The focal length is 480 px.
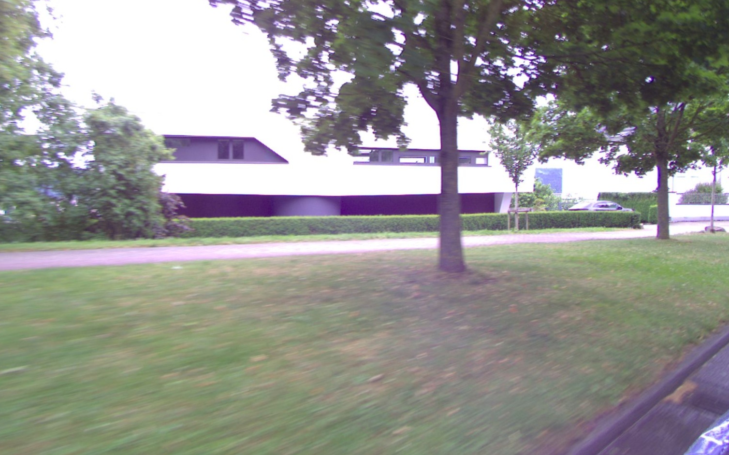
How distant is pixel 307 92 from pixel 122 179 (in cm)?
1153

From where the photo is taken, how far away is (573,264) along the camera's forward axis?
28.5ft

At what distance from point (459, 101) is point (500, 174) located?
26.5 m

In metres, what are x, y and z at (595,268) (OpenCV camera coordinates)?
(3.82, 0.65, 8.32)

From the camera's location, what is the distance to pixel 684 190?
38929mm

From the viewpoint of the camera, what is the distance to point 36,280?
6.10m

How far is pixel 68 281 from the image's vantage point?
19.7 ft

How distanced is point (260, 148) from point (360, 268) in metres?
22.1

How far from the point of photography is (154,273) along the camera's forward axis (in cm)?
677

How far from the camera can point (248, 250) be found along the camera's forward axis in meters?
11.2

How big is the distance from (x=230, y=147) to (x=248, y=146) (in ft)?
3.42

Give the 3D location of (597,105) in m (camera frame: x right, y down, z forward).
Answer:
(3.74, -1.90, 7.91)

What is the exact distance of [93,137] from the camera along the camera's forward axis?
16.7 m

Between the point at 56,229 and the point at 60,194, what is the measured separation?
116cm

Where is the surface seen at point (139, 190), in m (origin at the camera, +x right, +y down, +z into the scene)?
(-7.48, -1.19, 15.41)

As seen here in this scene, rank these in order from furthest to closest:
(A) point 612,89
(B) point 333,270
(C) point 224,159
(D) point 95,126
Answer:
(C) point 224,159 > (D) point 95,126 > (A) point 612,89 > (B) point 333,270

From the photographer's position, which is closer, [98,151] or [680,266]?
[680,266]

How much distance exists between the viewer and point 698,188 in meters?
38.3

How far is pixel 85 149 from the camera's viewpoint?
16595 mm

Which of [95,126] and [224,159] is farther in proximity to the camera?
[224,159]

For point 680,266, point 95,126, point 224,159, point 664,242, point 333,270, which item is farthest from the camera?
point 224,159

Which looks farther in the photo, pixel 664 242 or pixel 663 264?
pixel 664 242

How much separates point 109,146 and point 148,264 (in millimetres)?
8965
